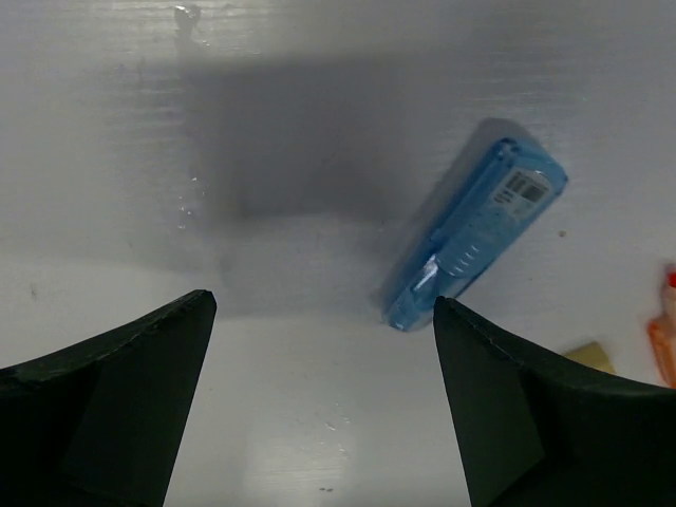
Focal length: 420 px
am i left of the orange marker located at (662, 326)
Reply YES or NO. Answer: YES
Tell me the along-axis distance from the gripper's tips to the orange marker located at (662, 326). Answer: 1.0 cm along the approach axis.
